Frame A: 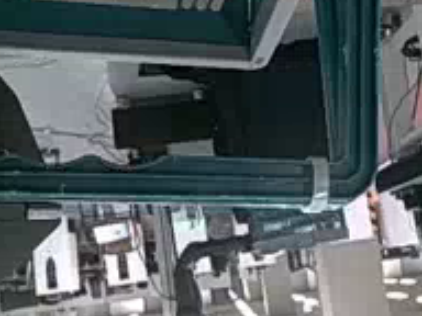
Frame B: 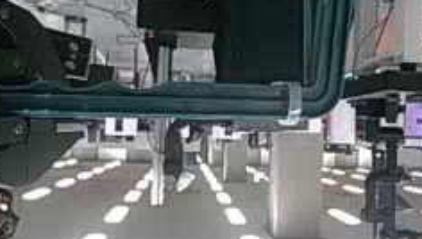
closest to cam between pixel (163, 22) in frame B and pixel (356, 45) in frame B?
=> pixel (356, 45) in frame B
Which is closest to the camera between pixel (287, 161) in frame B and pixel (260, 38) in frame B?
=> pixel (260, 38) in frame B
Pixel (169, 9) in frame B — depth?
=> 2.7 meters
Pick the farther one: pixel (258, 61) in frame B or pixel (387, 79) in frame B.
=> pixel (258, 61) in frame B
